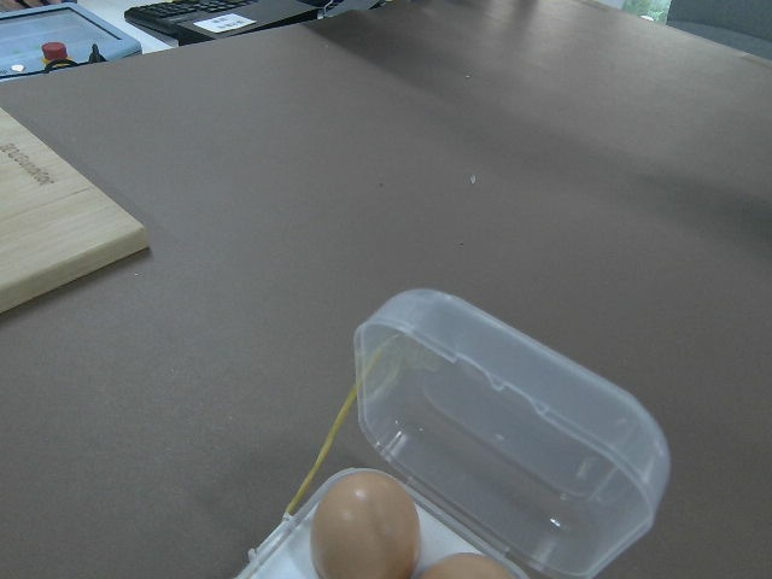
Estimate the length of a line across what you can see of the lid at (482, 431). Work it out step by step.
True size ≈ 10.2 cm
Opposite edges: (356, 361), (650, 524)
Size in the image = √((650 - 356)² + (524 - 361)²) = 336 px
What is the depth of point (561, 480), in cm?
21.2
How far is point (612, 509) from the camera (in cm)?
18.3
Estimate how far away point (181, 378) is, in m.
0.309
